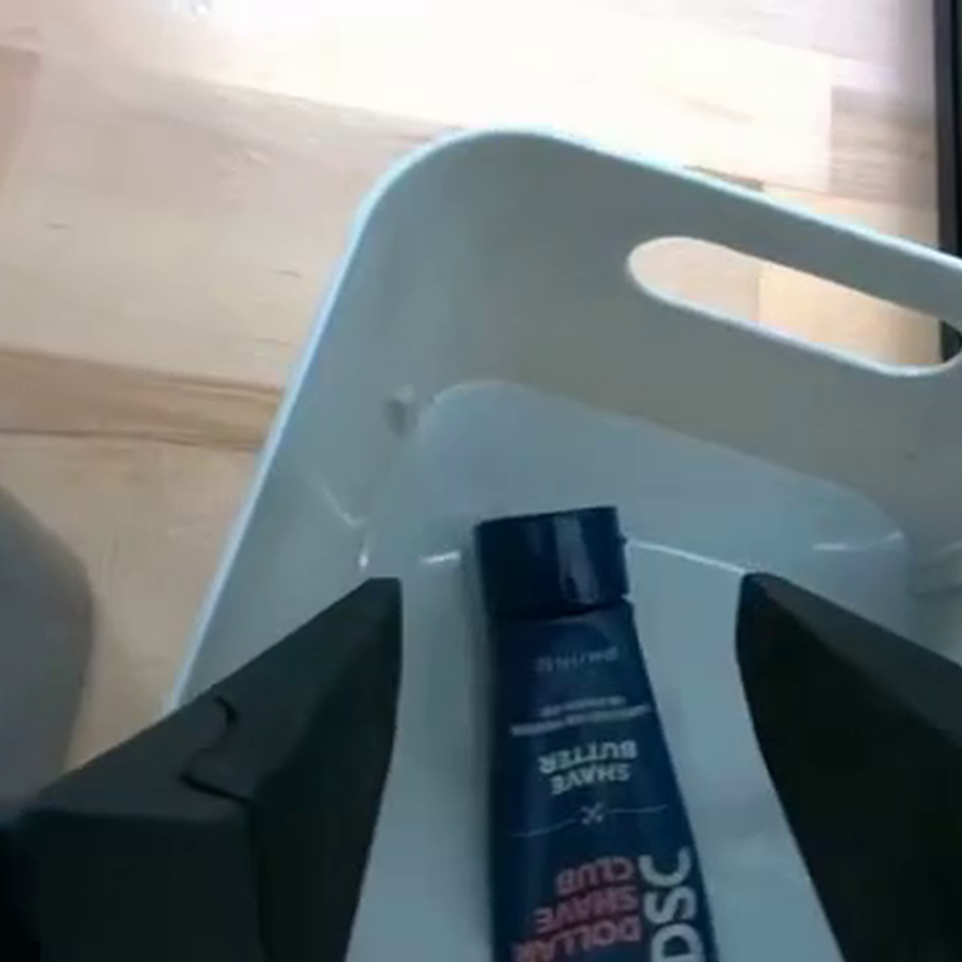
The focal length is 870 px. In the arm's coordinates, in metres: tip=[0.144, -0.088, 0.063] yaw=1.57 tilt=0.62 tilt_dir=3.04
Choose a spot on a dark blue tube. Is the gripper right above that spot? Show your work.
Dark blue tube: pixel (597, 864)
Where the gripper would land: (538, 653)
Gap right in the image ~ 0.011 m
Gap up in the image ~ -0.038 m
Image right, in the arm's axes = (cos(yaw), sin(yaw)) = (cos(1.57), sin(1.57)) = (0.001, 1.000)
Image up, in the arm's axes = (-sin(yaw), cos(yaw)) = (-1.000, 0.001)
Move = gap right * image right + gap up * image up = 0.011 * (0.001, 1.000) + (-0.038) * (-1.000, 0.001) = (0.038, 0.011) m
Goal = tip + move = (0.144, -0.088) + (0.038, 0.011) = (0.182, -0.077) m
Distance to move = sqrt(0.038**2 + 0.011**2) = 0.040 m
Lined up (within 0.02 m)? 0.040 >= 0.02, so no
